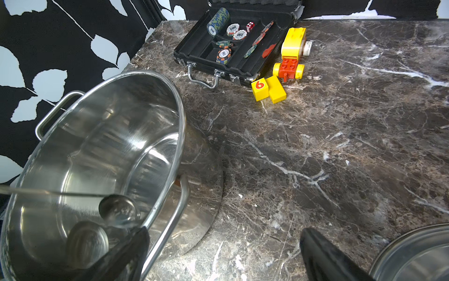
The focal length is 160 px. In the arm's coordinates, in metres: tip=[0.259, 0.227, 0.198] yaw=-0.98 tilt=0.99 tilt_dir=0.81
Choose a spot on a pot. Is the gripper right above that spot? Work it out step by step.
Pot: at (109, 146)
Spot straight below the gripper: (260, 235)
Gap right in the image ≈ -0.263 m
Gap up in the image ≈ 0.140 m
Image right, in the arm's axes = (cos(yaw), sin(yaw)) = (cos(-0.98), sin(-0.98)) = (0.557, -0.830)
Image up, in the arm's axes = (-sin(yaw), cos(yaw)) = (0.830, 0.557)
Move = gap right × image right + gap up × image up = -0.263 × (0.557, -0.830) + 0.140 × (0.830, 0.557) = (-0.030, 0.296) m
New position = tip + move = (0.259, 0.227) + (-0.030, 0.296) = (0.229, 0.523) m
Distance to move = √((-0.030)² + 0.296²) = 0.298 m
Lined up (within 0.02 m)? 0.298 ≥ 0.02, so no
